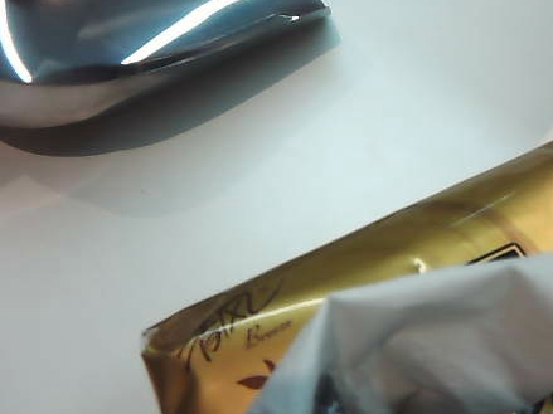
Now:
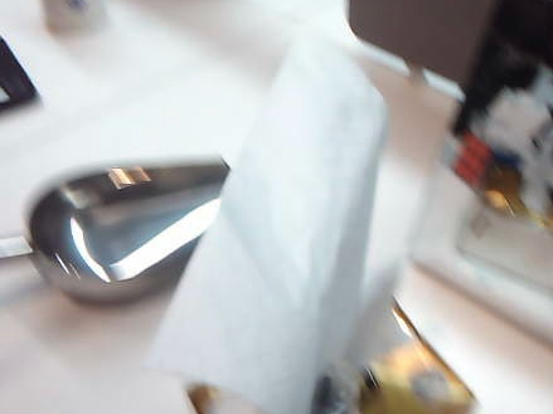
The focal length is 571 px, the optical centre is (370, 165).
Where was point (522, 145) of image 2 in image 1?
out of view
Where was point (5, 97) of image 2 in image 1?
out of view
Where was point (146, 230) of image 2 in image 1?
[114, 8]
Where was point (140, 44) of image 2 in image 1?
out of view
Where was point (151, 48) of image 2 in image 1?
out of view
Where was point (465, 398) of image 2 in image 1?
out of view
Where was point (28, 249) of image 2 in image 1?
out of view
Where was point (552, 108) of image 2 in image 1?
out of view
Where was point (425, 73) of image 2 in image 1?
out of view
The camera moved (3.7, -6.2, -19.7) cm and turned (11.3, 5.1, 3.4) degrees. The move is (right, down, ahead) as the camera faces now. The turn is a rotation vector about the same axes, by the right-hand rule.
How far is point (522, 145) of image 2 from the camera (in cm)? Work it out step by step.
Same point in image 1: out of view, so can't triangulate
Depth by eye ~ 37.5 cm
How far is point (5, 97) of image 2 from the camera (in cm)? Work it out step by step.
Same point in image 1: out of view, so can't triangulate
Depth by eye ~ 57.9 cm
